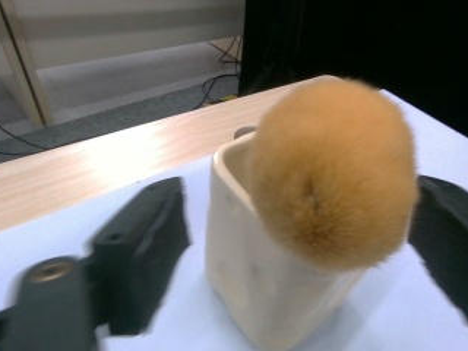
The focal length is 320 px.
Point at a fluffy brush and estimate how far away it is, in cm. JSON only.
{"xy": [331, 171], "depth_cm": 6.8}
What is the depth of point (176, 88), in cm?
167.3
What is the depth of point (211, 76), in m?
1.82
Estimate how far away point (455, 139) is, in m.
0.42
